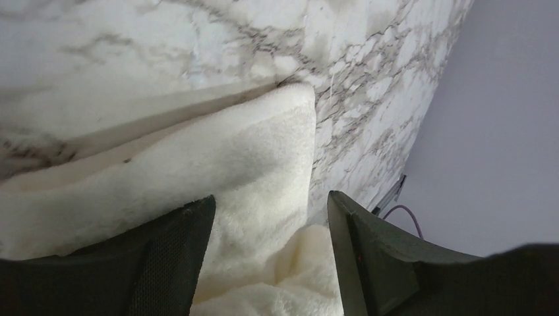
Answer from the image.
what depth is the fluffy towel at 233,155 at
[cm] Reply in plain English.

The distance from the camera to the fluffy towel at 233,155 is 13.6 cm.

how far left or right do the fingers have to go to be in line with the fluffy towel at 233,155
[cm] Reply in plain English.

To be in line with the fluffy towel at 233,155, the fingertips should slide 1.6 cm left.

